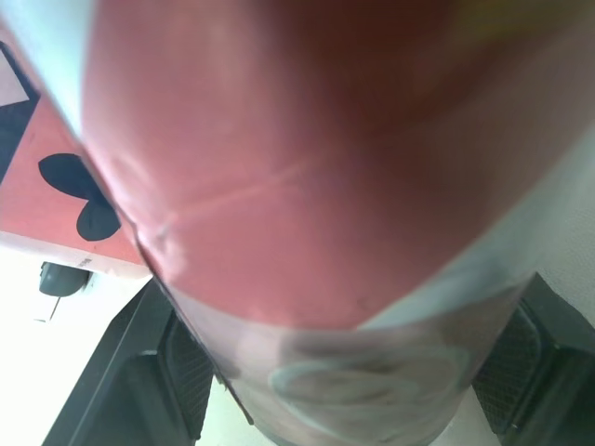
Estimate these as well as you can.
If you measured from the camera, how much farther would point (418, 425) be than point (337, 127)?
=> 0.026 meters.
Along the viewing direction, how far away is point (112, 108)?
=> 0.046 meters.
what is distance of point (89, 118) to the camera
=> 0.048 meters.
